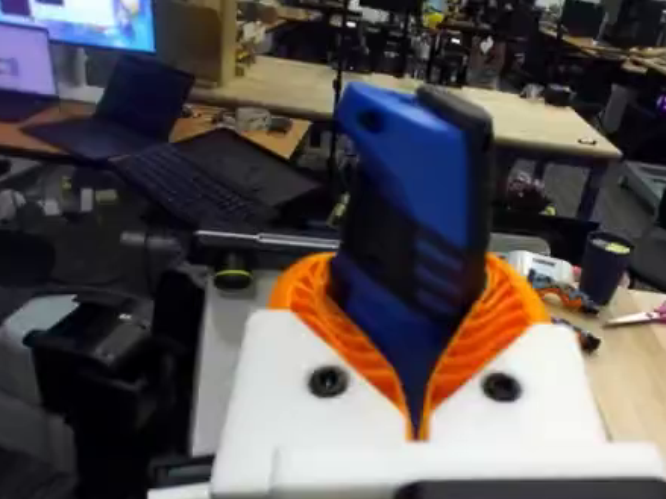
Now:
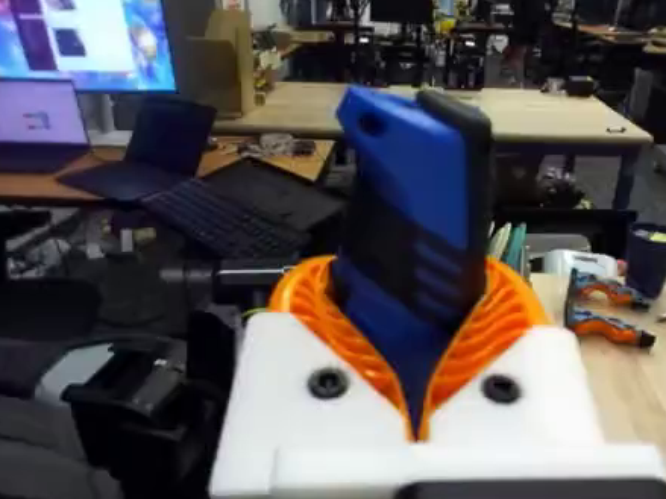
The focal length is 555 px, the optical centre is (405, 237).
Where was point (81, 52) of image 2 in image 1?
[58, 1]
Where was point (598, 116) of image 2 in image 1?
[572, 126]
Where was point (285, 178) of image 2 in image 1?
[260, 153]
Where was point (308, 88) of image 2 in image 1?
[290, 66]
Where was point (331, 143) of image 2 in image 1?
[308, 124]
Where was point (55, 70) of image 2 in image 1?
[29, 16]
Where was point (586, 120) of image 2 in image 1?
[560, 129]
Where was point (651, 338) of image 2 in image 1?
[596, 342]
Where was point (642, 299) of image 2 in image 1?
[592, 305]
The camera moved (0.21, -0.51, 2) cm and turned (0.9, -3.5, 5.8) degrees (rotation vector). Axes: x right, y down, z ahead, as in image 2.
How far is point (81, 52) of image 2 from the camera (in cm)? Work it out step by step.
Same point in image 1: (58, 1)
Lens distortion: small
Without the rotation = (58, 1) rotated by (-0.9, 3.5, -5.8) degrees = (85, 52)
Parallax in x = 85 - 81 = 4 px, too small to triangulate
Estimated depth ≈ 180.6 cm
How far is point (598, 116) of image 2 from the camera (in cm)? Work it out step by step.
Same point in image 1: (572, 126)
Lens distortion: small
Without the rotation = (572, 126) rotated by (-0.9, 3.5, -5.8) degrees = (597, 115)
Parallax in x = 597 - 598 = -1 px, too small to triangulate
Estimated depth ≈ 249.1 cm
